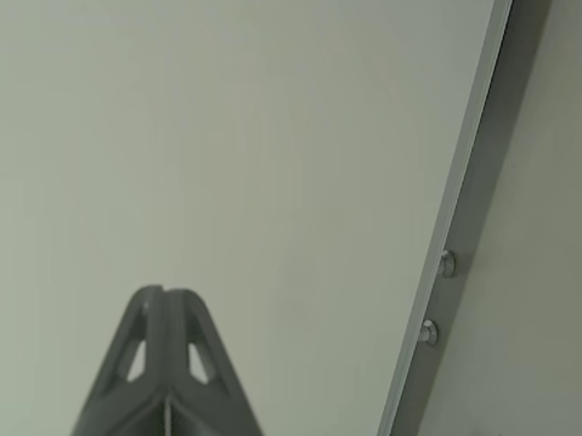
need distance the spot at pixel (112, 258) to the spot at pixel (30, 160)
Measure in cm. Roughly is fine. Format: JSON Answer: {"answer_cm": 15}
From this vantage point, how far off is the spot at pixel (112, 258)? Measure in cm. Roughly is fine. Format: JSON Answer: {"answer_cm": 69}
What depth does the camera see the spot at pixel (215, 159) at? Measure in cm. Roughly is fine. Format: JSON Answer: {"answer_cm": 68}
